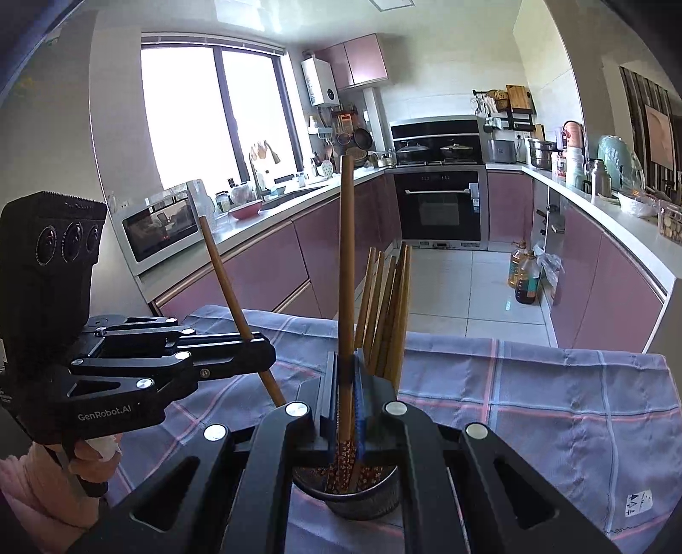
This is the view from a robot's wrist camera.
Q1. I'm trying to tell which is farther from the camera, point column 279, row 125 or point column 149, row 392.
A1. Point column 279, row 125 lies farther out.

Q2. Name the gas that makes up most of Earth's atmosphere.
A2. Nitrogen

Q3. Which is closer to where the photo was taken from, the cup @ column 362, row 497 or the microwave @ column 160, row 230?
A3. That would be the cup.

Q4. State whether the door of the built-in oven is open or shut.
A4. It is shut.

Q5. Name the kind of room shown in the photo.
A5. The photo shows a kitchen.

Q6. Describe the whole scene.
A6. Two black grippers reach over a table covered with a bluish-purple checked cloth, where a container holds several wooden sticks that look like chopsticks. One gripper, with a hand behind it, holds a separate stick on the left. Behind the table is a kitchen with pinkish-purple cabinets, a window, a microwave, an oven and counters full of kitchenware.

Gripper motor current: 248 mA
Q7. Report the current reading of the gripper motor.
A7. The gripper motor current is 248 mA.

